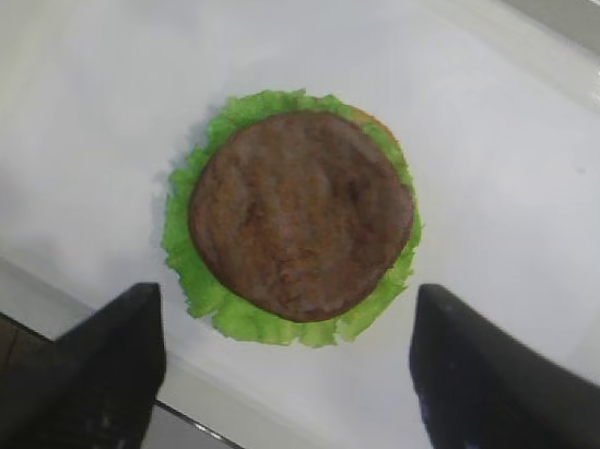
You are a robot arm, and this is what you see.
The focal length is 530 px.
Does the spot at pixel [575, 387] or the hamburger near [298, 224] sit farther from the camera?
hamburger near [298, 224]
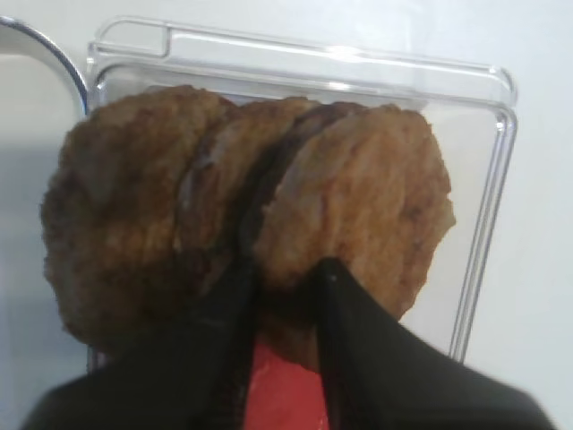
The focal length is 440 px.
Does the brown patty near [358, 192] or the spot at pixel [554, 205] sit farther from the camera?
spot at pixel [554, 205]
